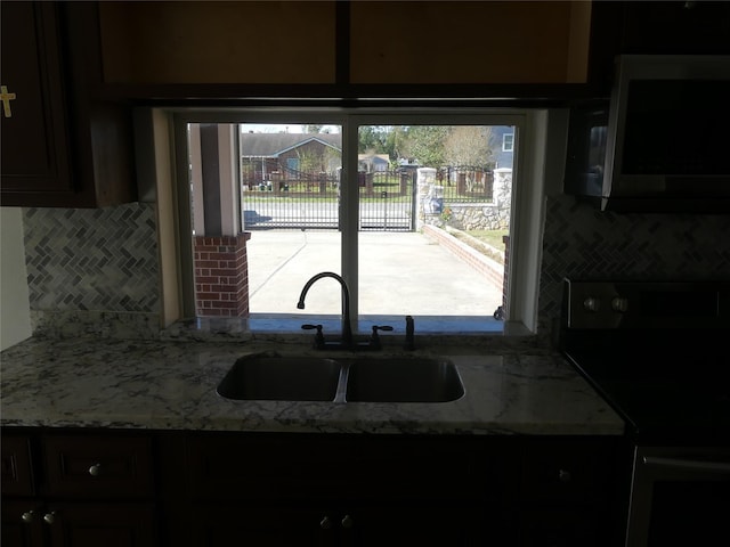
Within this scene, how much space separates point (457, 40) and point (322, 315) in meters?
1.16

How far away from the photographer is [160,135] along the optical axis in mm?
1980

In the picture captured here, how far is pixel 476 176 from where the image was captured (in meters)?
2.10

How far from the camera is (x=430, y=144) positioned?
2080mm

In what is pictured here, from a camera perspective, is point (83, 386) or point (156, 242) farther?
point (156, 242)

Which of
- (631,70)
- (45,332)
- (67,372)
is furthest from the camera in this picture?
(45,332)

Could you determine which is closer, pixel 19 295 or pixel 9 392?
pixel 9 392

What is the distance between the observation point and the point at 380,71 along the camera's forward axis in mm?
1881

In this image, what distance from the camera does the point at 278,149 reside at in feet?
6.91

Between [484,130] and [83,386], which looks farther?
[484,130]

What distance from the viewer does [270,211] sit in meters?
2.19

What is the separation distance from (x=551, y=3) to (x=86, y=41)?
148 centimetres

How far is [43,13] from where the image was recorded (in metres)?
1.55

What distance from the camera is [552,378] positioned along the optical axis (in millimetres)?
1713

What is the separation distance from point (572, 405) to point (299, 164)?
1.29 meters

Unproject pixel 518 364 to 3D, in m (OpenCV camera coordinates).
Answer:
(0.52, 0.31, 1.84)

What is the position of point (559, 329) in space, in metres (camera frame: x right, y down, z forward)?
(0.70, 0.20, 1.94)

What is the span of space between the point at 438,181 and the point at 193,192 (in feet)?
3.22

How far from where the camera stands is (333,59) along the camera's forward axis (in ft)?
6.21

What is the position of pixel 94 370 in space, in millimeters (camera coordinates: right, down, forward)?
(-872, 314, 1737)

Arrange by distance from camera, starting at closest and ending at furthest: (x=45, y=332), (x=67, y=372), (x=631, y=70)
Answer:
(x=631, y=70), (x=67, y=372), (x=45, y=332)

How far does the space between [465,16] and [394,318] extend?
1.15 m

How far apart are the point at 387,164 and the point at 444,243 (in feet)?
1.31
